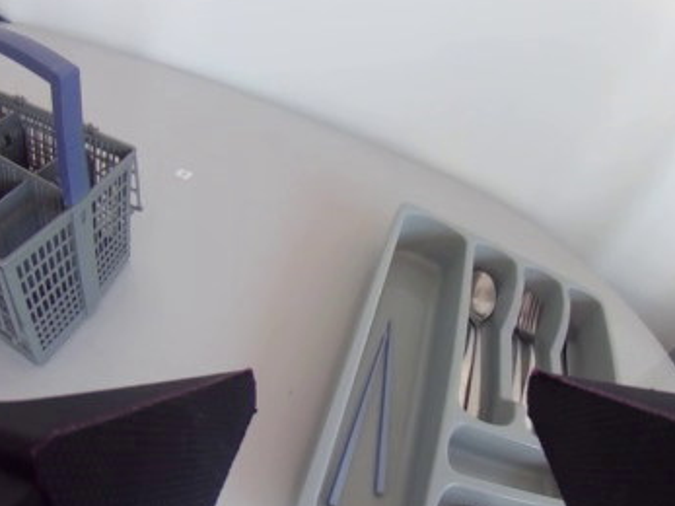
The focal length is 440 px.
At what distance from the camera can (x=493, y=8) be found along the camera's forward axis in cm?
54.3

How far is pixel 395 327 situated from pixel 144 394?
1.219ft

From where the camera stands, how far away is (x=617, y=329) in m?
0.543

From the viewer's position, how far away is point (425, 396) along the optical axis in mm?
364

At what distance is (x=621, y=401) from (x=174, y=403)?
75 millimetres

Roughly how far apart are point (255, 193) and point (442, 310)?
254 mm

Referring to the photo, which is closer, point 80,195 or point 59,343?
point 80,195

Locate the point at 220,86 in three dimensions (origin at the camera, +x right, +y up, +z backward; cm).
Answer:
(-20.5, 28.2, -70.4)

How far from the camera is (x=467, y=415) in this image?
1.027 feet

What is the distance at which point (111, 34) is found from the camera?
71.0 cm

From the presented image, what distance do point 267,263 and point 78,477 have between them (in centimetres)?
39.8

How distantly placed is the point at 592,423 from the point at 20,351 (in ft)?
1.211

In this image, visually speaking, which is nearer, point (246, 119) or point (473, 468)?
point (473, 468)

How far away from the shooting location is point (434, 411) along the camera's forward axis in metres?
0.329

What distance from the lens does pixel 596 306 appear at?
0.471 meters

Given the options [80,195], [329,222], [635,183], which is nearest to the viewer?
[80,195]

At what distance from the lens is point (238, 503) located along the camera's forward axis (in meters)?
0.263

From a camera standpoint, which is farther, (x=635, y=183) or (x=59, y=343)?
(x=635, y=183)

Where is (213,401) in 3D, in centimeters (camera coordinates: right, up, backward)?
(-2.5, -2.8, -8.1)

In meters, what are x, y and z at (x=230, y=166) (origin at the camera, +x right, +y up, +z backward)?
(-0.137, 0.109, -0.542)

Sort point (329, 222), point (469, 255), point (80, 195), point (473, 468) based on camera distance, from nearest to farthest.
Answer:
point (80, 195), point (473, 468), point (469, 255), point (329, 222)

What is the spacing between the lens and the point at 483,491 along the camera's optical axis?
0.897 ft

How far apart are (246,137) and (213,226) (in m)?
0.202
